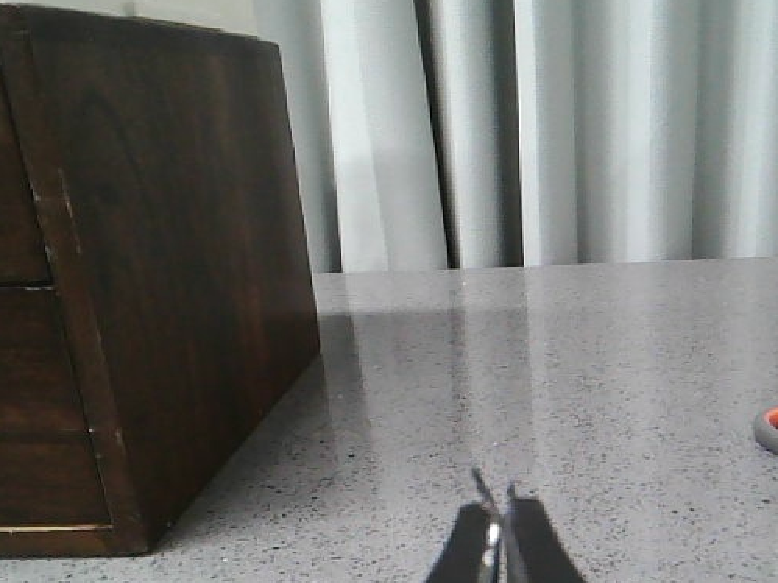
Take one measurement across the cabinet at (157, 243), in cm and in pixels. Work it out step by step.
Actual span: about 22.0 cm
Edges: (157, 22), (157, 544)
Span in the image = 544 - 22 = 522 px
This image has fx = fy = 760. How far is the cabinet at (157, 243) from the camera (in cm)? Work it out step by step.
Depth = focal length * actual span / span in the image = 760 * 22.0 / 522 = 32.0 cm
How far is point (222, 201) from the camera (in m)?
0.386
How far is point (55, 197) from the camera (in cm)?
26.3
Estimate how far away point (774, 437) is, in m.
0.363
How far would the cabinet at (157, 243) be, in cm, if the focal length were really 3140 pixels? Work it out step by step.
Depth = focal length * actual span / span in the image = 3140 * 22.0 / 522 = 132.3 cm
